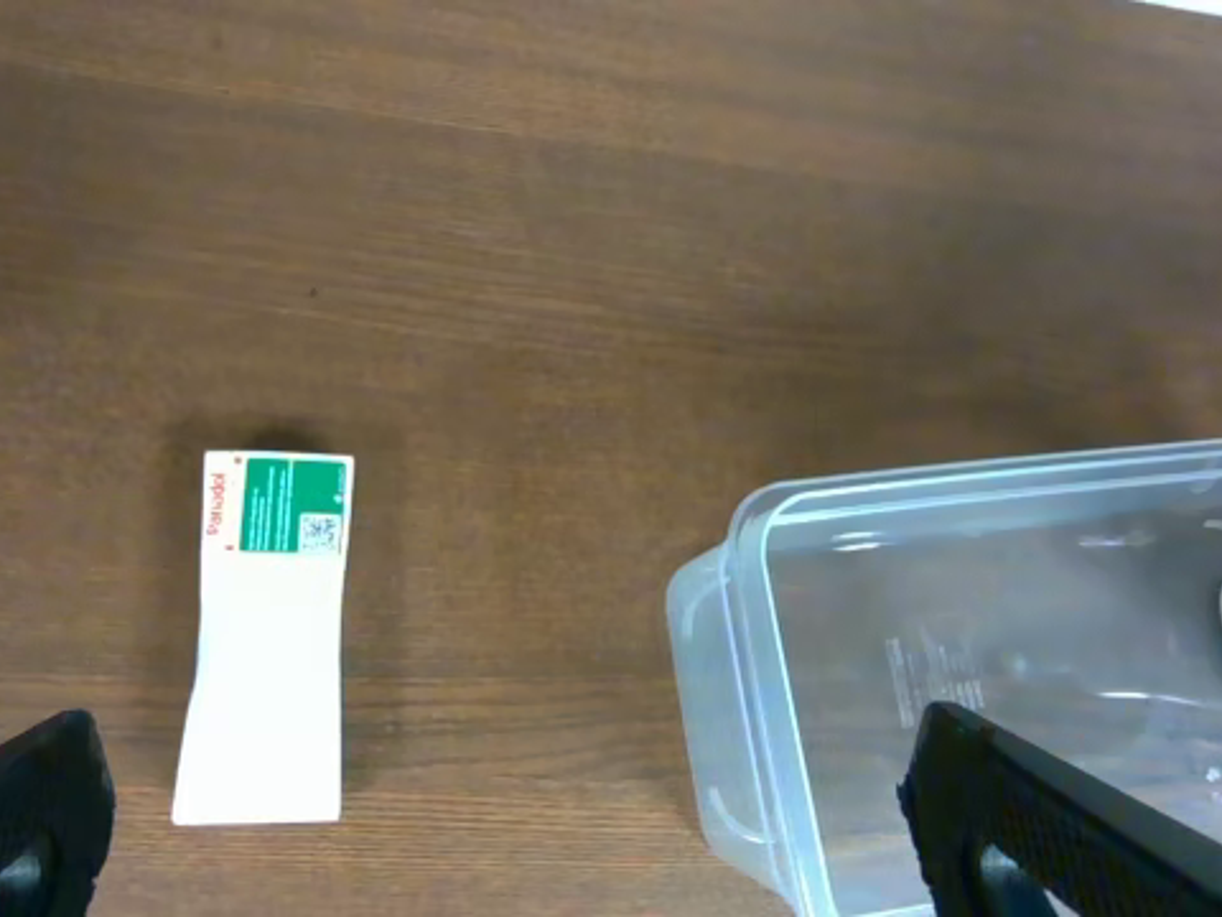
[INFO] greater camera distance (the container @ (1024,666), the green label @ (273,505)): the container
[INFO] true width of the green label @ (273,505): 3 cm
